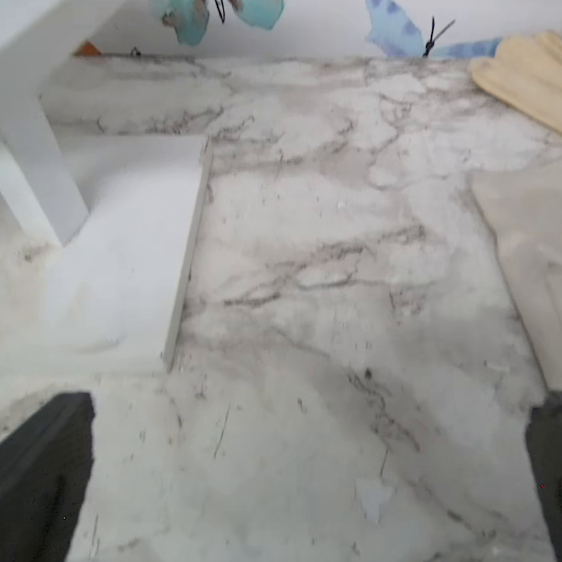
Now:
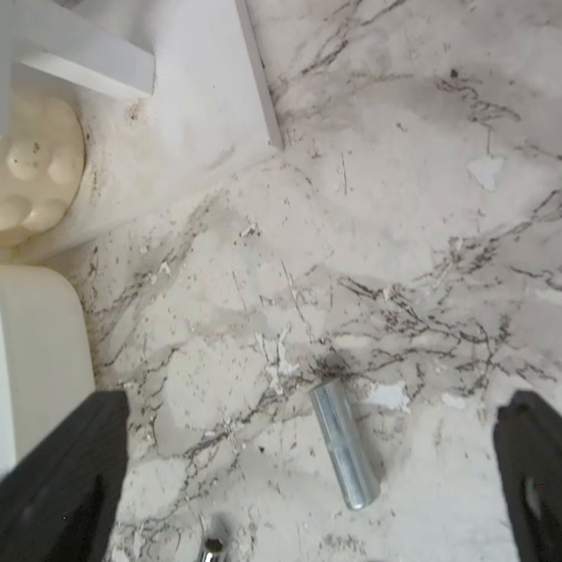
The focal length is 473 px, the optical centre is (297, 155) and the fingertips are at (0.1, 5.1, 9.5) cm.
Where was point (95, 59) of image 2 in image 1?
[40, 181]
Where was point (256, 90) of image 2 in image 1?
[174, 295]
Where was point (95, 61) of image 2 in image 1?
[39, 182]
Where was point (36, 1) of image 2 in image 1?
[33, 104]
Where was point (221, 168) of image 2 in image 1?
[92, 357]
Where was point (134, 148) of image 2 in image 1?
[7, 290]
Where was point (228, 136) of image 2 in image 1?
[120, 326]
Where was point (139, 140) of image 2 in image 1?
[18, 284]
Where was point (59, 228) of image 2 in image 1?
out of view
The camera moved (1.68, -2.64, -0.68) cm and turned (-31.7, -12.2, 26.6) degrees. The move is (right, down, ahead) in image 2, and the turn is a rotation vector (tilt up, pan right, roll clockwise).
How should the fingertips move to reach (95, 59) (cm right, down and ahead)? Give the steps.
Match in image 1: (40, 181)
Lens distortion: small, but non-square pixels can throw off triangulation
Depth by eye ≈ 24.8 cm
Right of the camera ≈ -10.6 cm
Down from the camera ≈ -4.7 cm
From the fingertips = (right, down, depth) - fingertips = (-10.6, -4.7, 24.8) - (0.1, 5.1, 9.5) = (-10.7, -9.8, 15.3) cm
If I closed now, would that point be between the fingertips? no
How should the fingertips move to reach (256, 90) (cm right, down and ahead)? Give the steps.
Match in image 1: (174, 295)
Lens distortion: small, but non-square pixels can throw off triangulation
Depth by eye ≈ 25.7 cm
Right of the camera ≈ -2.3 cm
Down from the camera ≈ -3.3 cm
From the fingertips = (right, down, depth) - fingertips = (-2.3, -3.3, 25.7) - (0.1, 5.1, 9.5) = (-2.4, -8.4, 16.2) cm
If I closed now, would that point be between the fingertips? no
